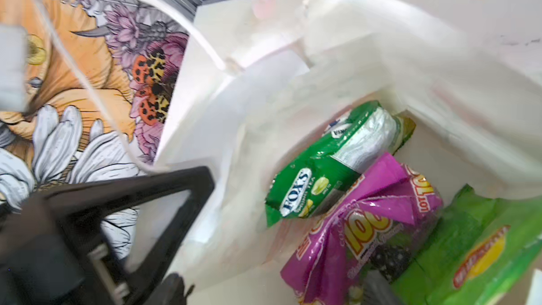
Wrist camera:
> Measured only along the gripper's pointing direction, how far away from the fingertips is the green packet seen at (366, 133)? Measure in meters.
0.152
> If you want to line up with the green packet seen at (366, 133), is it a left or a right move?
right
